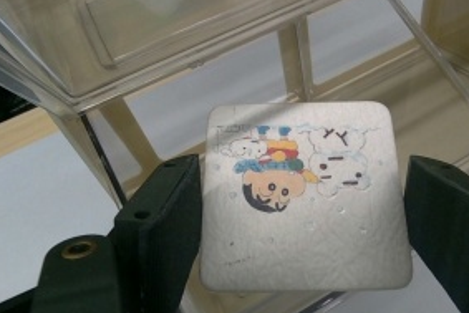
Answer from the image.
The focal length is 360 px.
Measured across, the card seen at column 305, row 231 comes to 5.1 cm.
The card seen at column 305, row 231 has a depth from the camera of 9.0 cm.
